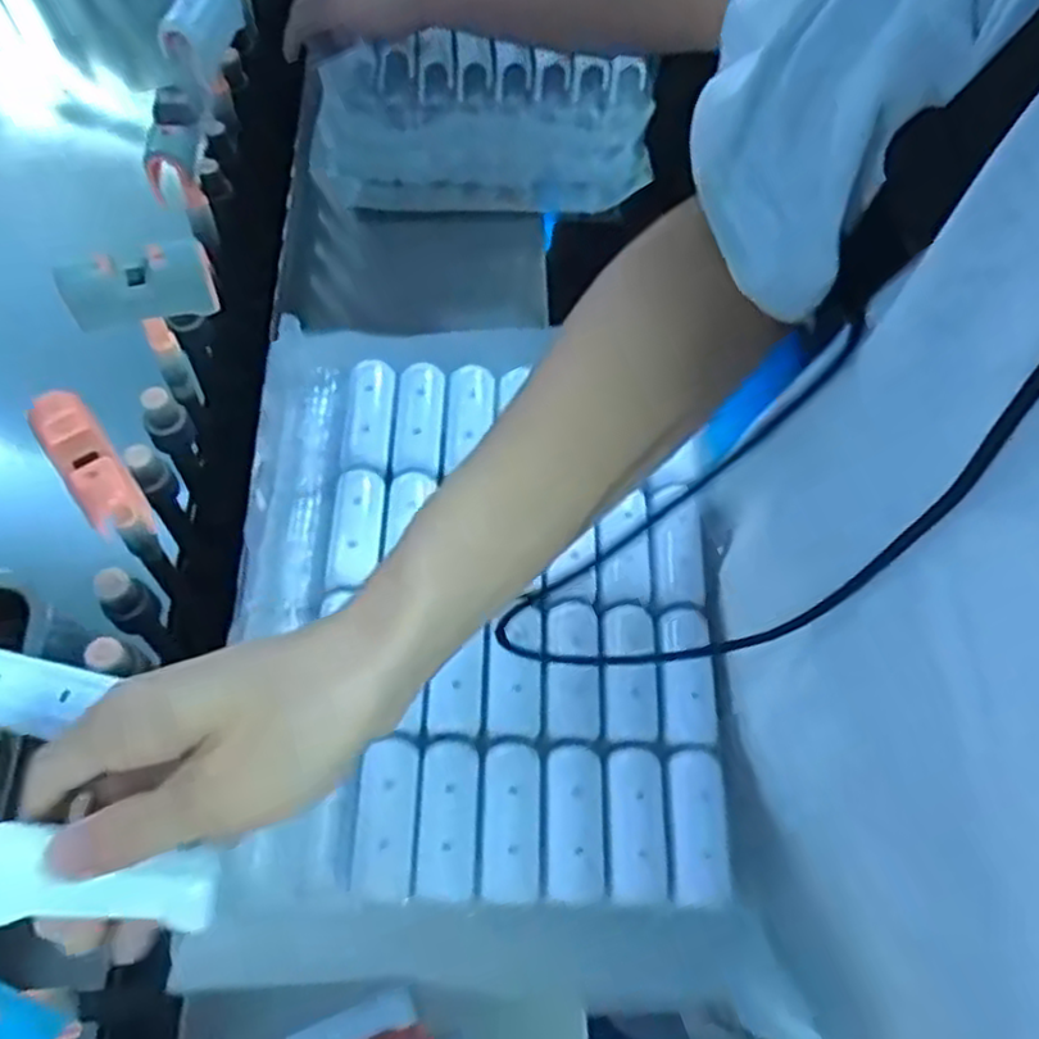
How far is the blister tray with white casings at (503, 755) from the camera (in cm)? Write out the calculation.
Edge pixels: (467, 331), (467, 992)
Physical span ≈ 37.0 cm
Span in the image = 992 - 331 = 661 px
Focal length ≈ 880 px
Depth = focal length · physical span / span in the image = 880 · 37.0 / 661 = 49.3 cm
